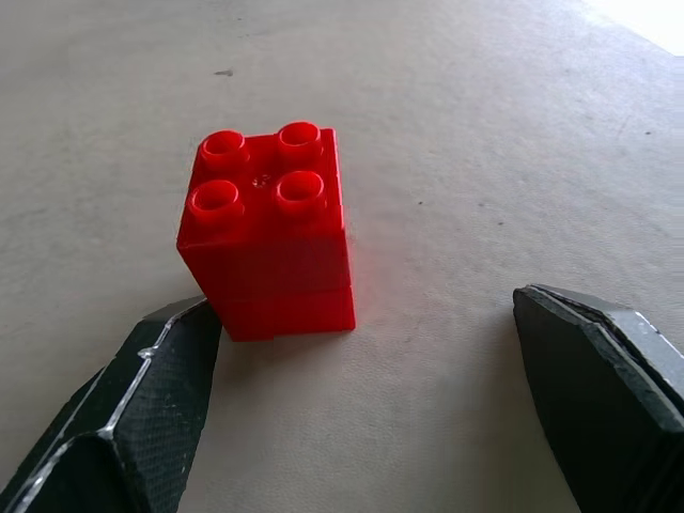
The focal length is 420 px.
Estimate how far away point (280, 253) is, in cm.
8.0
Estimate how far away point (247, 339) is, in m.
0.10
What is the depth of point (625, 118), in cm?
13.9
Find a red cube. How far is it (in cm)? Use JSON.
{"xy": [262, 241], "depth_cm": 7.8}
